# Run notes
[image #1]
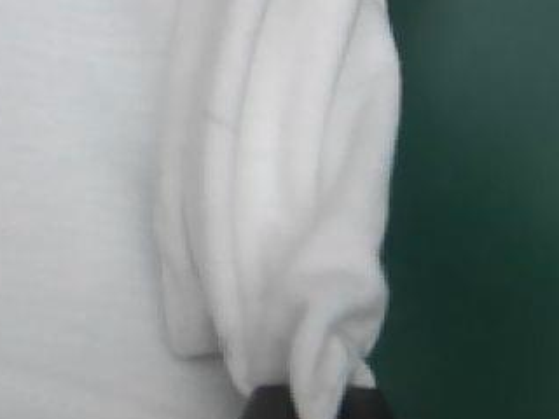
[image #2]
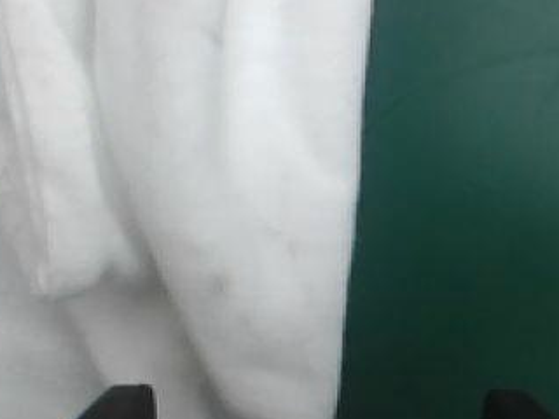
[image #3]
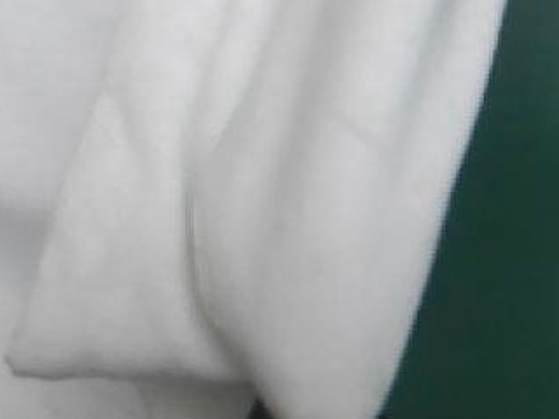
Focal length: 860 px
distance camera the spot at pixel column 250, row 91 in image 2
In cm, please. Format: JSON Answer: {"answer_cm": 11.3}
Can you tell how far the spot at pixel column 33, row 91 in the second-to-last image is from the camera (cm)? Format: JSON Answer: {"answer_cm": 11.4}
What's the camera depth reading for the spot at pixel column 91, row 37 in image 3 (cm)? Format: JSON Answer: {"answer_cm": 18.5}
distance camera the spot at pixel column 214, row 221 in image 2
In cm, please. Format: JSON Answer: {"answer_cm": 11.4}
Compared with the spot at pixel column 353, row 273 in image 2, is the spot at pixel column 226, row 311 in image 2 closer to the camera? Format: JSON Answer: {"answer": true}
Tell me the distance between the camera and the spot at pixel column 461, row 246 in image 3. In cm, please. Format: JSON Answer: {"answer_cm": 18.6}
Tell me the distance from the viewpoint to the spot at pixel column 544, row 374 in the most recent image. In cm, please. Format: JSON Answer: {"answer_cm": 18.8}
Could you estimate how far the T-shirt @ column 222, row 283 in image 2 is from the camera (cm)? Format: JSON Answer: {"answer_cm": 11.6}
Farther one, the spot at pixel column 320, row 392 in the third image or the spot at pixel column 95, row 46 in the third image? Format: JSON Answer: {"answer": "spot at pixel column 95, row 46 in the third image"}
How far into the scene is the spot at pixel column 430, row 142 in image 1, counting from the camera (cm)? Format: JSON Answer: {"answer_cm": 22.3}
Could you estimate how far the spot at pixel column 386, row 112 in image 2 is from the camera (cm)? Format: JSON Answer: {"answer_cm": 13.4}
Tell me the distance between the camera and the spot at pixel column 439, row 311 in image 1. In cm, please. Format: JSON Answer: {"answer_cm": 22.5}
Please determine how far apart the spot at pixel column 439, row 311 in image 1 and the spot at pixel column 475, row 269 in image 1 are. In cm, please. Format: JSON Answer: {"answer_cm": 1.5}
